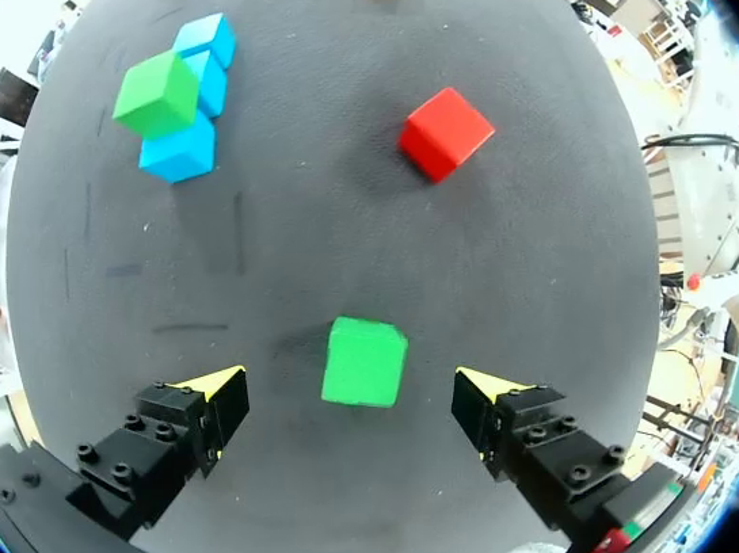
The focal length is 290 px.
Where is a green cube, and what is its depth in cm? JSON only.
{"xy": [365, 349], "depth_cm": 10.7}
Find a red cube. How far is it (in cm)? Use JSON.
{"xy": [446, 129], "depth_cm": 10.8}
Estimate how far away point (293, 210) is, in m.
0.14
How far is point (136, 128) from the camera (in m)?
0.09
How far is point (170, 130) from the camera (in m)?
0.10
